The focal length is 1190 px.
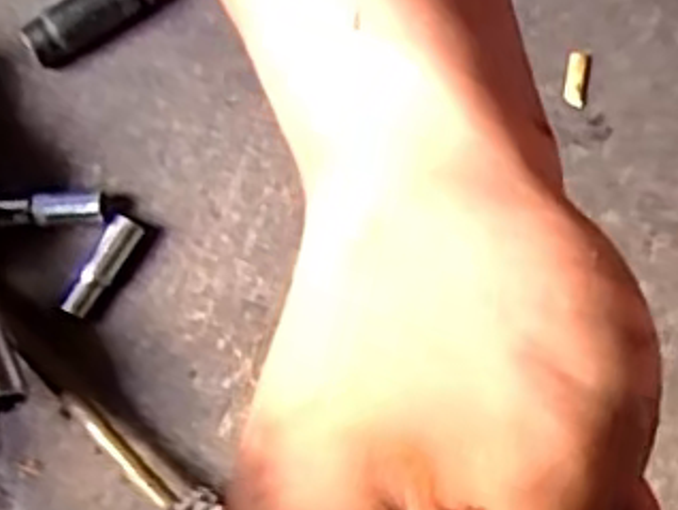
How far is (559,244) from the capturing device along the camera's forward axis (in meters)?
0.196

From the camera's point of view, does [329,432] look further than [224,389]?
No

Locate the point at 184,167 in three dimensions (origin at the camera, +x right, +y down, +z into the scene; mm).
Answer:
(-92, -52, 714)

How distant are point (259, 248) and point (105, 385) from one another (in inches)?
4.59

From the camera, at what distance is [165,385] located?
0.671m

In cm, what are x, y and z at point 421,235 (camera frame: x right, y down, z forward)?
(1.4, -0.3, 20.3)

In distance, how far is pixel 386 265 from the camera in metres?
0.202

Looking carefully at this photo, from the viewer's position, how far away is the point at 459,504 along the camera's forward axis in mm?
178

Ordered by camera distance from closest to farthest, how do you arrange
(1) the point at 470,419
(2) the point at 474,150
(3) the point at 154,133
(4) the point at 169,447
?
1. (1) the point at 470,419
2. (2) the point at 474,150
3. (4) the point at 169,447
4. (3) the point at 154,133

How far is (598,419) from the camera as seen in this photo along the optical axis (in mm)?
181

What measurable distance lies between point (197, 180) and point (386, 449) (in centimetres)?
53.8

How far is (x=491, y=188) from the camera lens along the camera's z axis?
0.205 metres

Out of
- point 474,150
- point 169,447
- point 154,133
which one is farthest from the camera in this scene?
point 154,133

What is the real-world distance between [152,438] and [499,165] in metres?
0.483

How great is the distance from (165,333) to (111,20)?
202 mm

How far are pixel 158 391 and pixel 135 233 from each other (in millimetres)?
95

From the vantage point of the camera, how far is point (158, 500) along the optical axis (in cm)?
61.8

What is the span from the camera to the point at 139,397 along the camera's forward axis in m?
0.671

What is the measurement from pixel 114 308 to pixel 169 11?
0.193m

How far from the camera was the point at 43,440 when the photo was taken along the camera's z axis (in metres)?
0.673

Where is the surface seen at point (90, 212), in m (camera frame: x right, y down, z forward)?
(-0.148, -0.025, 0.712)

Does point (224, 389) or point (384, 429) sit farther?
point (224, 389)

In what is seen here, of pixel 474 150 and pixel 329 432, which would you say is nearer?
pixel 329 432
